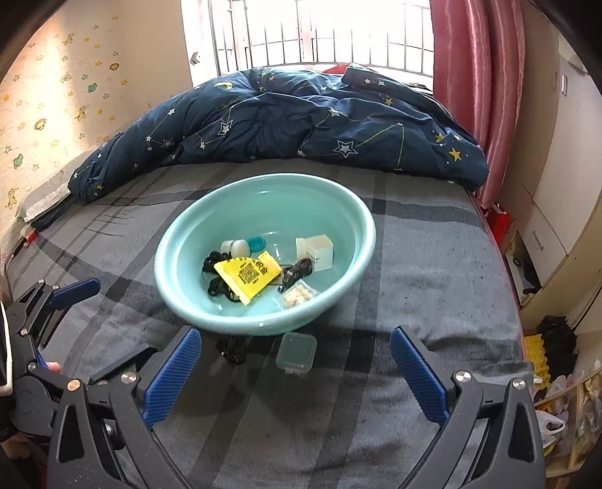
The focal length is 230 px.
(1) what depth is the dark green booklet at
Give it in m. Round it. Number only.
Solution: dark green booklet not found
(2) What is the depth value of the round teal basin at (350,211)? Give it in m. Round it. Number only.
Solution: 0.29
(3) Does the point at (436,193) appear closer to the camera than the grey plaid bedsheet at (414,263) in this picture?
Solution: no
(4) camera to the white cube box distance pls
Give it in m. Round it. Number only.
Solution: 0.31
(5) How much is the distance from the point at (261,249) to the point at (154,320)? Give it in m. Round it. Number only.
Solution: 0.21
